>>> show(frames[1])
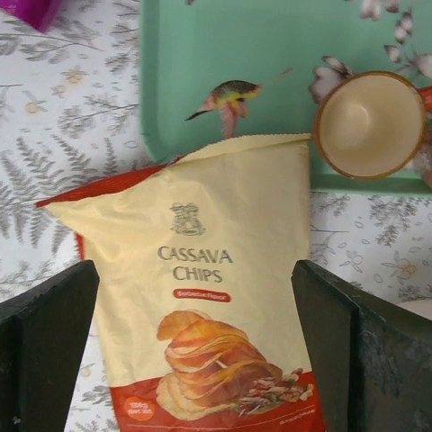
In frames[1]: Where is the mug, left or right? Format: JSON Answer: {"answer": "right"}
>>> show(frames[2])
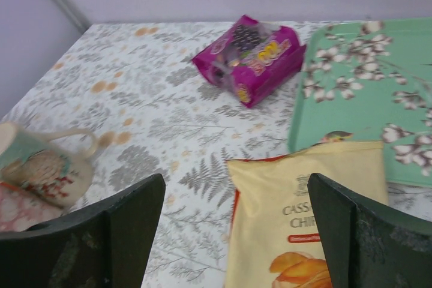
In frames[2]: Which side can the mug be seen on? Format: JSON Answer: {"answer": "left"}
